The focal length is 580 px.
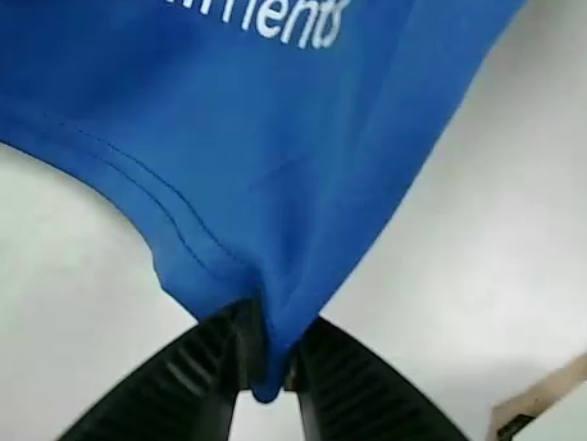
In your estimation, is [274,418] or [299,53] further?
[274,418]

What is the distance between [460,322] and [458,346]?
1.1 centimetres

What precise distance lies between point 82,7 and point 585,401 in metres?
0.230

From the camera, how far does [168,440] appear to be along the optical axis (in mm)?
89

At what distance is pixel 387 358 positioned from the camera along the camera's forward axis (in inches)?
9.62

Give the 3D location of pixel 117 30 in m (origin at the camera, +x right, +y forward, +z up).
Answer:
(-0.066, 0.219, 0.071)

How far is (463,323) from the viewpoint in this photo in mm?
234

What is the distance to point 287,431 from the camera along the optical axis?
26.3 centimetres

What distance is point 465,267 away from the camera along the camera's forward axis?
228 mm

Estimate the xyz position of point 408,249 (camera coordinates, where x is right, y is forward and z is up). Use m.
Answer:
(0.046, 0.231, -0.012)

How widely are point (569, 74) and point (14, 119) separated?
21.1 cm

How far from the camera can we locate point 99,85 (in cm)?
22.8

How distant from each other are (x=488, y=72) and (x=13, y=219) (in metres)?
0.207

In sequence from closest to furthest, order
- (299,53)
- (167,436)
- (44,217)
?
1. (167,436)
2. (299,53)
3. (44,217)

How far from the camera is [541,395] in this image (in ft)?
0.776

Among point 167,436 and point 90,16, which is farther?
point 90,16

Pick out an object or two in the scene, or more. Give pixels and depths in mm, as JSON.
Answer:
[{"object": "blue shirt", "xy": [237, 119], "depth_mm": 217}]

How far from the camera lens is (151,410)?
9.5cm
